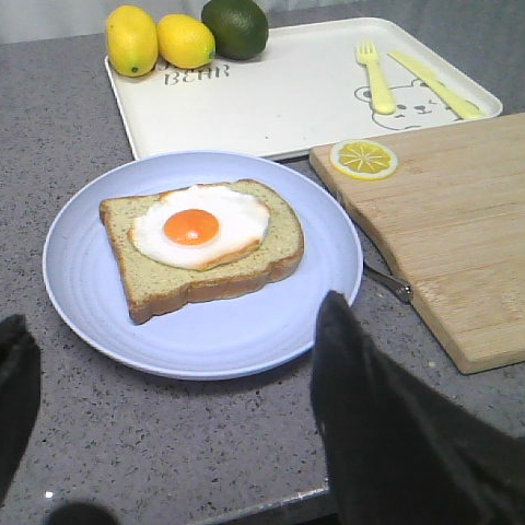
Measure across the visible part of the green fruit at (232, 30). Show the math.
True size ~ 6.6 cm
Edges: (210, 30), (267, 30)
Size in pixels = 267 - 210 = 57 px
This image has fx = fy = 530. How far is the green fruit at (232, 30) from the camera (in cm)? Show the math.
Distance from the camera = focal length * true size / size in pixels = 530 * 6.6 / 57 = 61.4 cm
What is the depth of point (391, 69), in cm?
62.8
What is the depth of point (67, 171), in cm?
50.4
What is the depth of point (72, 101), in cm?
60.1
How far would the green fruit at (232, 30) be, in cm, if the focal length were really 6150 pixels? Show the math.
Distance from the camera = focal length * true size / size in pixels = 6150 * 6.6 / 57 = 712.1 cm
